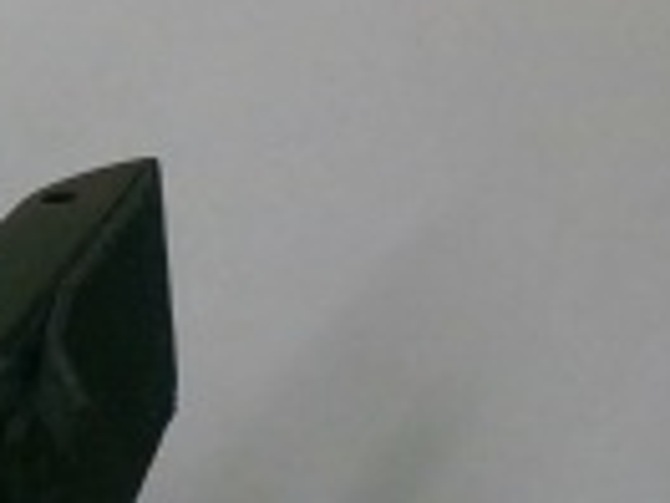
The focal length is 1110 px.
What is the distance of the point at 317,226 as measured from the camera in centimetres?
19.4

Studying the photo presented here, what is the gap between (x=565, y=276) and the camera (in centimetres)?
19.5

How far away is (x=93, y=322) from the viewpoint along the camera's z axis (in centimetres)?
8.4

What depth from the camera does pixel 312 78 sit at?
0.694ft

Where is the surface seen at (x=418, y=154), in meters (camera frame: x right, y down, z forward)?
(0.016, -0.018, 0.205)

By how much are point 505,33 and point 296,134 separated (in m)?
0.053

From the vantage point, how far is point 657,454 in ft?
0.586

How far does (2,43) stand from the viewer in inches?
8.12

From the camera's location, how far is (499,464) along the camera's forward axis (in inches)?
6.86

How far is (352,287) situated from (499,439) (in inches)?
1.40

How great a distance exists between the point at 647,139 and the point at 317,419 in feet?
0.295

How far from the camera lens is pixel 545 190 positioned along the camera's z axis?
0.205m

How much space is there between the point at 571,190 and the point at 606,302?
0.024 meters

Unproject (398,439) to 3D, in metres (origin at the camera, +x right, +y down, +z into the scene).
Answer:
(0.010, 0.030, 0.175)

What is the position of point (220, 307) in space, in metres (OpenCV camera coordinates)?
(-0.018, 0.009, 0.183)

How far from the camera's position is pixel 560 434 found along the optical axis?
17.8cm
